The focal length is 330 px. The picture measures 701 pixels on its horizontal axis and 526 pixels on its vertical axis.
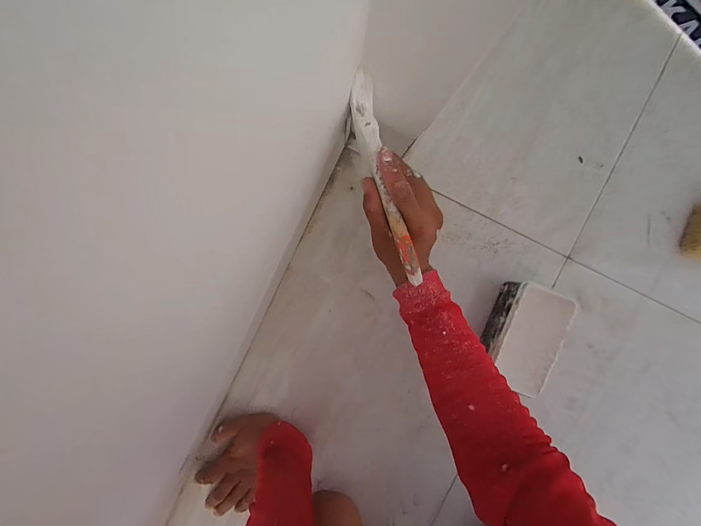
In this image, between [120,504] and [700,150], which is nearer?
[120,504]

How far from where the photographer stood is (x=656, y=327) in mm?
506

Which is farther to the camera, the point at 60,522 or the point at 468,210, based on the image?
the point at 468,210

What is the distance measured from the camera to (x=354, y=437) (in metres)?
0.504

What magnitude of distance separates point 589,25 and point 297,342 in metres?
0.611

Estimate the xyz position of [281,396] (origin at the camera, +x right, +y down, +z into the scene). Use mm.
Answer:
(-103, 199, 492)

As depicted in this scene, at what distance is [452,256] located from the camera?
0.480 m

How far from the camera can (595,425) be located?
509 mm

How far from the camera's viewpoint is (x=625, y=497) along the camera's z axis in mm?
512

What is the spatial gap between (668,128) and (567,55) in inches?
7.37

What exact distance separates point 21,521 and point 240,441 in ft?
0.932

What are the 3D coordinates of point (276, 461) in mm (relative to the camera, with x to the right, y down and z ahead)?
(-93, 250, 415)

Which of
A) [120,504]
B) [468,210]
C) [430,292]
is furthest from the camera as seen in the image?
[468,210]

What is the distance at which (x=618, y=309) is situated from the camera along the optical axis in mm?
501

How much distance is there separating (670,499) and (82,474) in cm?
79.4

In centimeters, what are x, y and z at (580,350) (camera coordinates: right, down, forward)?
(34.7, 13.2, 49.7)

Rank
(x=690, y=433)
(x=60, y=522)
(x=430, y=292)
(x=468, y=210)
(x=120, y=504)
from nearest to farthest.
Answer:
(x=60, y=522)
(x=120, y=504)
(x=430, y=292)
(x=468, y=210)
(x=690, y=433)

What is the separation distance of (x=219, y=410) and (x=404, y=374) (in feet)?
0.910

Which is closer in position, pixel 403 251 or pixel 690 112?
pixel 403 251

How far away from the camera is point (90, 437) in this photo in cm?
24.9

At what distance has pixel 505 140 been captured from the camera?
477mm

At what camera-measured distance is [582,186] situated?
0.480m
